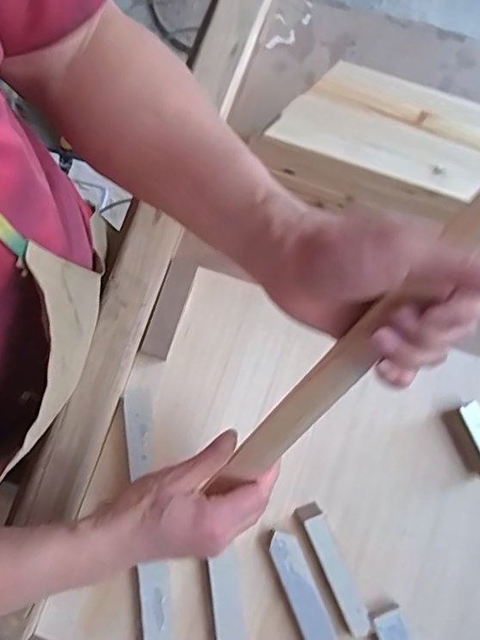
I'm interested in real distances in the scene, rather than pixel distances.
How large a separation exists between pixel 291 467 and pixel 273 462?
136mm

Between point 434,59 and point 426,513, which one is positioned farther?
point 434,59

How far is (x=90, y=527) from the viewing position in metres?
0.397

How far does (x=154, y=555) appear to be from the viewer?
0.408m

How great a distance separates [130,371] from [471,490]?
384mm

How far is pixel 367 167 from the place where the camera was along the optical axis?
563 mm

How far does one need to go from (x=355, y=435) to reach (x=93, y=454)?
280 mm

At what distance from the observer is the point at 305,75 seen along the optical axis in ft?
2.386

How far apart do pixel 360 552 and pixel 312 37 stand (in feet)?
2.054

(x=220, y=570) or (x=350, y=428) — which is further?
(x=350, y=428)

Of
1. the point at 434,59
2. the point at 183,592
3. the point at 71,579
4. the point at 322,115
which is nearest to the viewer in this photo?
the point at 71,579

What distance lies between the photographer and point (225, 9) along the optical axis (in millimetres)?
675

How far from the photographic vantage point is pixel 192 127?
1.208 feet

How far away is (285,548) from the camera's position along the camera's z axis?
0.523 m

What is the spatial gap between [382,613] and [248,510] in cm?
21.2

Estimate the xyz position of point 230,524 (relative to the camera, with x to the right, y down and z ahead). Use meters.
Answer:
(-0.009, 0.163, 0.410)

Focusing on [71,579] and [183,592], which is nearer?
[71,579]

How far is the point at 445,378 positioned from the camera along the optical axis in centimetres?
60.9

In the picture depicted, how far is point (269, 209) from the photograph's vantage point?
0.347 m

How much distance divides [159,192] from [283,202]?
0.314 feet

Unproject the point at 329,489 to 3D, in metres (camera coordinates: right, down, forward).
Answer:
(0.091, 0.184, 0.573)

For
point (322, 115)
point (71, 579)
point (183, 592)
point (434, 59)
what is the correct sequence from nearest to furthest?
point (71, 579), point (183, 592), point (322, 115), point (434, 59)

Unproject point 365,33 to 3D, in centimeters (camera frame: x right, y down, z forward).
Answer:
(14.7, -35.3, 73.1)
